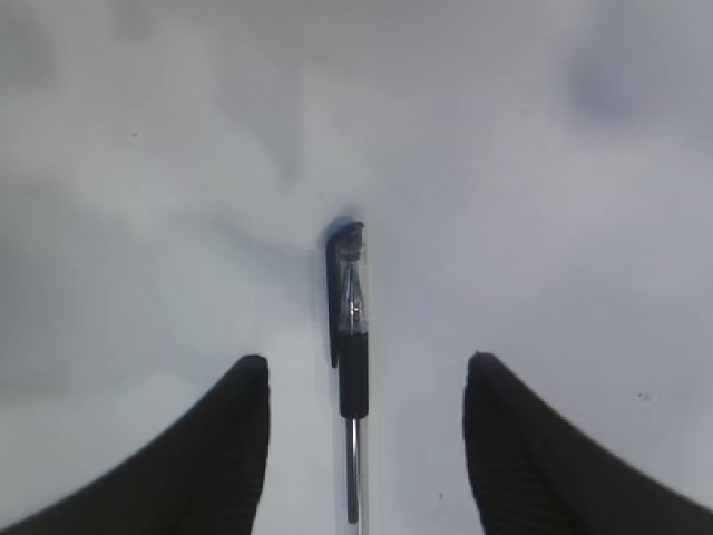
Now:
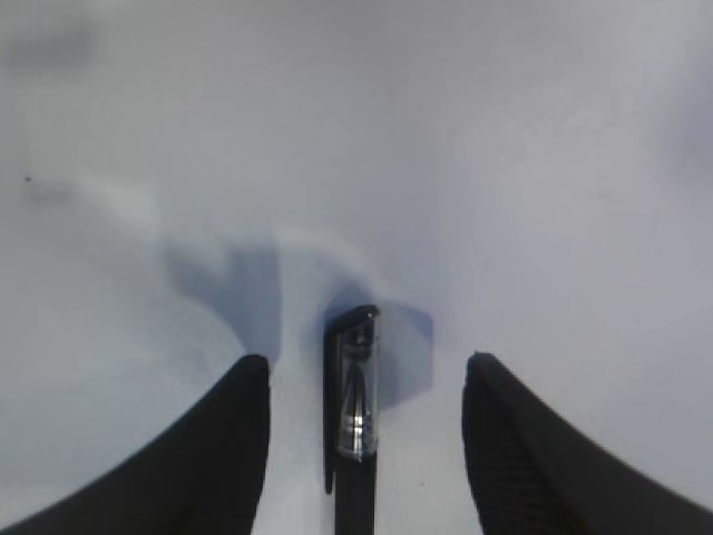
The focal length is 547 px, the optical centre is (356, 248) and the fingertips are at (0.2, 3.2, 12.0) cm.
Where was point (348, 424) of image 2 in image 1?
[346, 308]
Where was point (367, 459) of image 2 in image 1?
[360, 335]
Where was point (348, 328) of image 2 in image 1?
[343, 236]
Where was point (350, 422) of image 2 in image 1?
[348, 307]
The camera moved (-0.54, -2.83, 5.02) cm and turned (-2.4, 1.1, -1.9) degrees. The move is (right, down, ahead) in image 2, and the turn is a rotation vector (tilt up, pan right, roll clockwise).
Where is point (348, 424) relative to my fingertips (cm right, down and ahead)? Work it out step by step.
Same point in image 1: (346, 308)
Lens distortion: small
Corrected for the turn = (346, 308) rotated by (2.4, -1.1, 1.9) degrees = (334, 284)
Shift in y = 284 - 424 = -140 px
Pixels from centre = 284 - 248 = 36 px
Depth = (focal length × move down - pixels from centre × move ahead) / shift = (547 × (-2.83) - 36 × 5.02) / (-140) = (-1548.01 - 180.72) / (-140) = -1728.73 / (-140) = 12.3 cm
Right of the camera = (x - centre x) × depth / focal length = (348 - 356) × 12.3 / 547 = -0.2 cm
Down from the camera = (y - centre y) × depth / focal length = (424 - 248) × 12.3 / 547 = 4.0 cm
From the fingertips = (right, down, depth) - fingertips = (-0.2, 4.0, 12.3) - (0.2, 3.2, 12.0) = (-0.4, 0.8, 0.3) cm
Between the fingers? yes
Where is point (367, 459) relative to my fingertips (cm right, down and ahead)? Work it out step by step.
Same point in image 1: (360, 335)
Lens distortion: small
Corrected for the turn = (360, 335) rotated by (2.4, -1.1, 1.9) degrees = (347, 312)
Shift in y = 312 - 459 = -147 px
Pixels from centre = 312 - 248 = 64 px
Depth = (focal length × move down - pixels from centre × move ahead) / shift = (547 × (-2.83) - 64 × 5.02) / (-147) = (-1548.01 - 321.28) / (-147) = -1869.29 / (-147) = 12.7 cm
Right of the camera = (x - centre x) × depth / focal length = (367 - 356) × 12.7 / 547 = 0.3 cm
Down from the camera = (y - centre y) × depth / focal length = (459 - 248) × 12.7 / 547 = 4.9 cm
From the fingertips = (right, down, depth) - fingertips = (0.3, 4.9, 12.7) - (0.2, 3.2, 12.0) = (0.1, 1.7, 0.7) cm
Between the fingers? no
